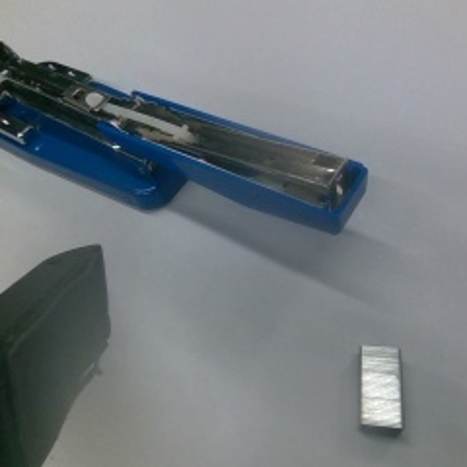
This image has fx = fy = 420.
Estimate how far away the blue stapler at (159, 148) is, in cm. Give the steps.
True span: about 4.7 cm
Endpoints: (140, 206), (175, 103)
Span in the image = sqrt((175 - 140)^2 + (206 - 103)^2) = 109 px
Depth = focal length * true span / span in the image = 420 * 4.7 / 109 = 18.1 cm
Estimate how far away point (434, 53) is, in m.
0.22
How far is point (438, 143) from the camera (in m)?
0.18
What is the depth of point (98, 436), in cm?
14.0
